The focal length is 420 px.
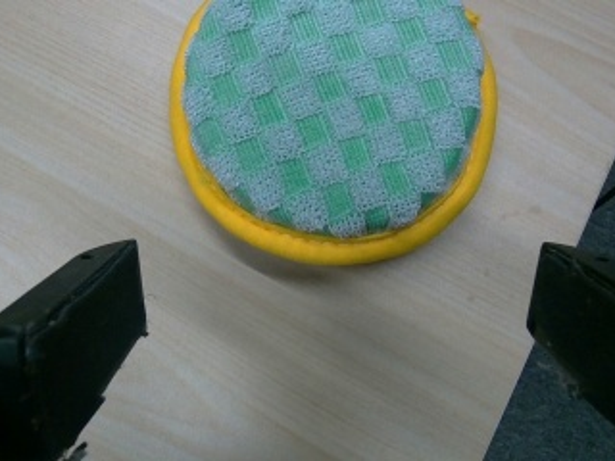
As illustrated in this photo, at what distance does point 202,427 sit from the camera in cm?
14.7

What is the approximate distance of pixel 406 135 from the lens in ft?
0.444

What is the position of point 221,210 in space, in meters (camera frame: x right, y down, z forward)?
(-0.030, -0.007, 0.144)

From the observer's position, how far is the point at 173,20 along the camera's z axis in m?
0.173

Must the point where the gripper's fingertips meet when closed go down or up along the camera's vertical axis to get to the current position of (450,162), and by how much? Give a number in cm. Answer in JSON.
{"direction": "up", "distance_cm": 2.8}

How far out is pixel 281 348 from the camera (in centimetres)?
15.2

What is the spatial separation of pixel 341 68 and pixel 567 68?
103mm

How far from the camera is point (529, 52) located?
6.84 inches

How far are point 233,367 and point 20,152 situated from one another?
119 mm

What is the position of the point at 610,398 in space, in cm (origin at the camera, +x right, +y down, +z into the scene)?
(5.0, 2.8, 7.0)

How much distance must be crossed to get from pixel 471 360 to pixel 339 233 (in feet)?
0.230

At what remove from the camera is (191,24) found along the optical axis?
16.4cm

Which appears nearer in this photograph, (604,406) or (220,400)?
(604,406)

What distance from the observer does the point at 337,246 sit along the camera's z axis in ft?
0.458

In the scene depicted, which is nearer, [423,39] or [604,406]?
[604,406]

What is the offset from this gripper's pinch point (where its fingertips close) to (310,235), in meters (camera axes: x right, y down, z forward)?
(-0.006, -0.005, 0.025)

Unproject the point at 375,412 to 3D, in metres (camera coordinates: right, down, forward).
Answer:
(0.024, 0.065, 0.149)

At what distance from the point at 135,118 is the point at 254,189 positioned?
0.224 feet

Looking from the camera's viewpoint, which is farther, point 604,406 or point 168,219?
point 168,219

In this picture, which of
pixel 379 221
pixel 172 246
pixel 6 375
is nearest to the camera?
pixel 6 375

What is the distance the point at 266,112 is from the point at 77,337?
0.093 meters

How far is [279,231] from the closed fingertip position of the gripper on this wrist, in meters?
0.032

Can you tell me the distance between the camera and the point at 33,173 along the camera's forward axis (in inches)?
6.34

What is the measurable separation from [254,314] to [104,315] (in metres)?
0.083

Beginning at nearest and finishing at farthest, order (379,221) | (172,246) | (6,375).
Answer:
(6,375) < (379,221) < (172,246)

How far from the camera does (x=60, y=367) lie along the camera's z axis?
2.46 inches

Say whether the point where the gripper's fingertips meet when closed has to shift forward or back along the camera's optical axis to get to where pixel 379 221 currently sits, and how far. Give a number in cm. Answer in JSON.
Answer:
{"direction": "forward", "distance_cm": 2.2}
